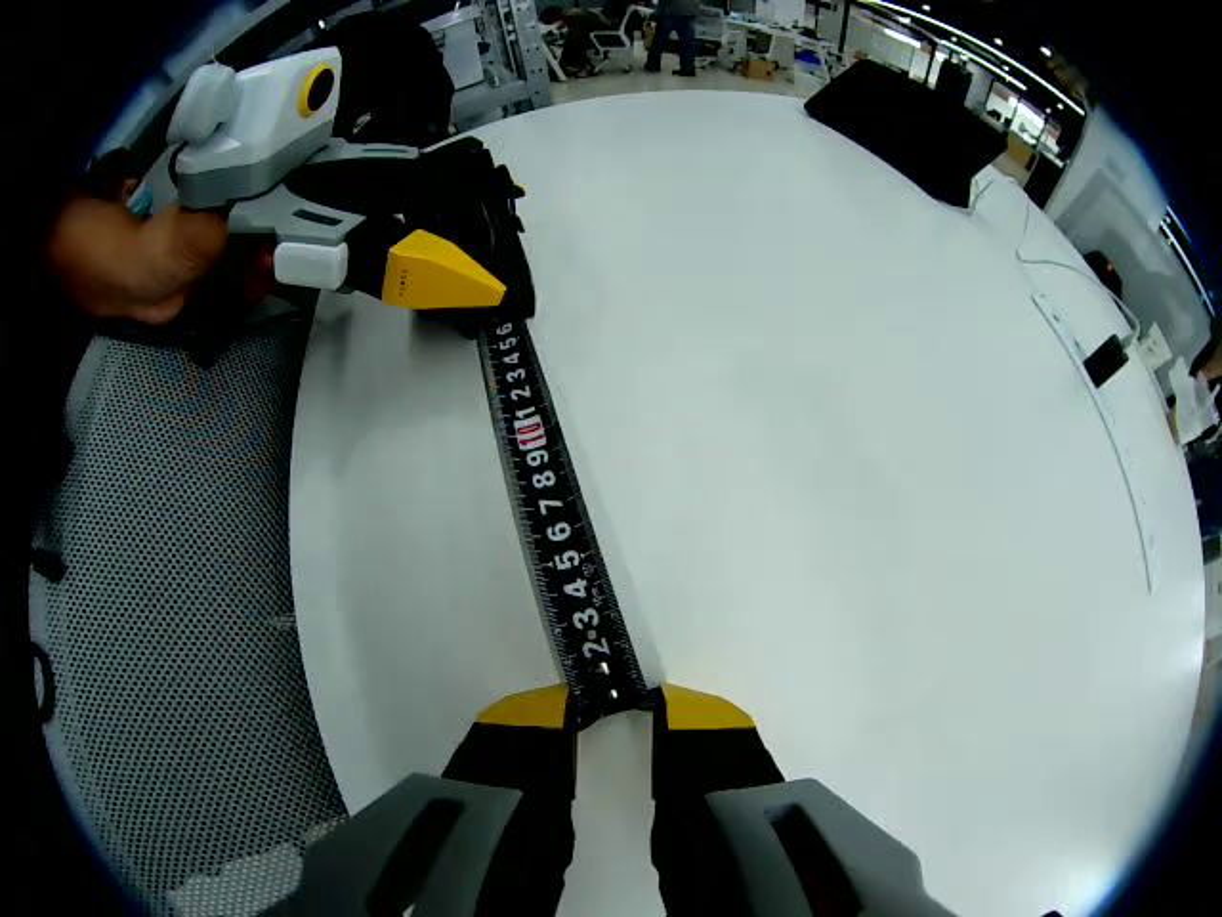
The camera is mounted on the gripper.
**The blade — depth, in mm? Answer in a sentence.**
That's 124 mm.

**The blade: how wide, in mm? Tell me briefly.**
22 mm wide.

